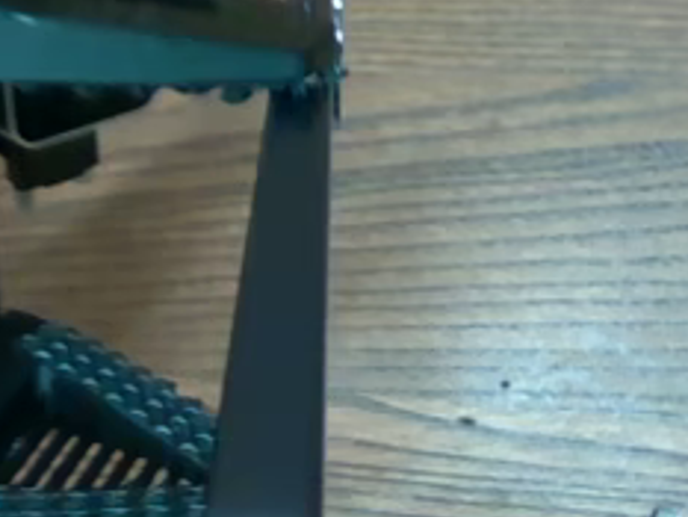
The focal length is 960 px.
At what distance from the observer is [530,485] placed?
30.5cm

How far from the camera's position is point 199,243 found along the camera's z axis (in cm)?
34.4

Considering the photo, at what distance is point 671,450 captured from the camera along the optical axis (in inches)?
11.91

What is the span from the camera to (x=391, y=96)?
350mm

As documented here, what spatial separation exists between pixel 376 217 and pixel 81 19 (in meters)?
0.23

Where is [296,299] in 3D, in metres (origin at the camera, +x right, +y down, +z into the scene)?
(-0.004, 0.004, 0.082)

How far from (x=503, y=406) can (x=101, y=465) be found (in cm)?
17.1

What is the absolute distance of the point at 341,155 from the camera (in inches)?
13.61

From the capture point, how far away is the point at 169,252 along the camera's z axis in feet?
1.13

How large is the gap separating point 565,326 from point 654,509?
0.06 metres

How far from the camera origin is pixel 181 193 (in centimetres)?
35.1

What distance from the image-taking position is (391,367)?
12.69 inches

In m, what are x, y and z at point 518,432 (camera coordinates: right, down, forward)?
(0.057, 0.057, 0.311)

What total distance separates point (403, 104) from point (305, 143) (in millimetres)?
245

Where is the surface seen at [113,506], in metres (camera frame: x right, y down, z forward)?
(-0.037, 0.040, 0.154)

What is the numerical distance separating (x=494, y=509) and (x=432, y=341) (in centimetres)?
5.8

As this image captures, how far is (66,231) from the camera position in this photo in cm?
35.3

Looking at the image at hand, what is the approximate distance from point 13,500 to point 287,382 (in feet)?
0.32
